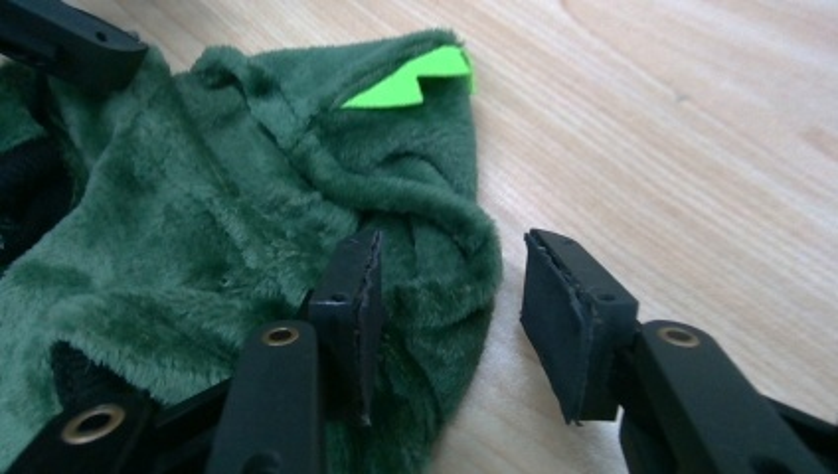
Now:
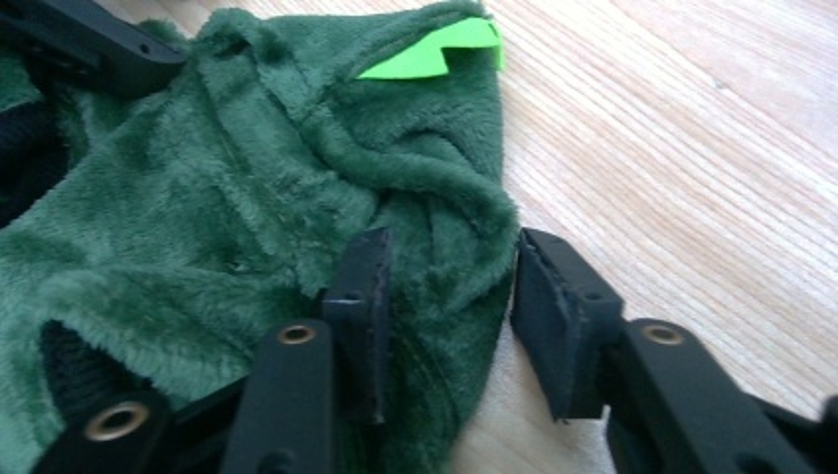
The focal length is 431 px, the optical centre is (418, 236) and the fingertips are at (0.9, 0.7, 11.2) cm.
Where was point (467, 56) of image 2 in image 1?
[441, 83]
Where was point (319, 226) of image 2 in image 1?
[304, 241]
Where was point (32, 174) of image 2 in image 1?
[40, 204]
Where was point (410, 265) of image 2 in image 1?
[393, 276]
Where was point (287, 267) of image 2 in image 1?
[269, 278]
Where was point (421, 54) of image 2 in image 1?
[399, 83]
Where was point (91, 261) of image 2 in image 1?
[96, 284]
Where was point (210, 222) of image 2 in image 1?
[202, 243]
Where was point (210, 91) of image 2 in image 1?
[199, 115]
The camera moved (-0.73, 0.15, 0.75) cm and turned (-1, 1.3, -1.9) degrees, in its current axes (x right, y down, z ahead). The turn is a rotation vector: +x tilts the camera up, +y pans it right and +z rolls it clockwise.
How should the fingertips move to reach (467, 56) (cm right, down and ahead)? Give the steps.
Same point in image 1: (441, 83)
Lens distortion: small
With the camera's turn undone = (441, 83) rotated by (1, -1.3, 1.9) degrees = (437, 75)
Disparity in x = 437 - 467 = -30 px
Pixels from centre = 437 - 418 = 19 px
Depth = (focal length * move right - pixels from centre * move ahead) / disparity = (431 * (-0.73) - 19 * 0.75) / (-30) = (-314.63 - 14.25) / (-30) = -328.88 / (-30) = 11.0 cm
Right of the camera = (x - centre x) * depth / focal length = (467 - 418) * 11.0 / 431 = 1.3 cm
Down from the camera = (y - centre y) * depth / focal length = (56 - 236) * 11.0 / 431 = -4.6 cm
Offset = (right, down, depth) - fingertips = (1.3, -4.6, 11.0) - (0.9, 0.7, 11.2) = (0.4, -5.3, -0.2) cm
Between the fingers? no
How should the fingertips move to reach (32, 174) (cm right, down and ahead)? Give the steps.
Same point in image 1: (40, 204)
Lens distortion: small
With the camera's turn undone = (40, 204) rotated by (1, -1.3, 1.9) degrees = (23, 183)
Disparity in x = 23 - 32 = -9 px, too small to triangulate
Depth: about 10.1 cm
Right of the camera = (x - centre x) * depth / focal length = (32 - 418) * 10.1 / 431 = -9.0 cm
Down from the camera = (y - centre y) * depth / focal length = (174 - 236) * 10.1 / 431 = -1.5 cm
Offset = (right, down, depth) - fingertips = (-9.0, -1.5, 10.1) - (0.9, 0.7, 11.2) = (-9.9, -2.2, -1.1) cm
Between the fingers? no
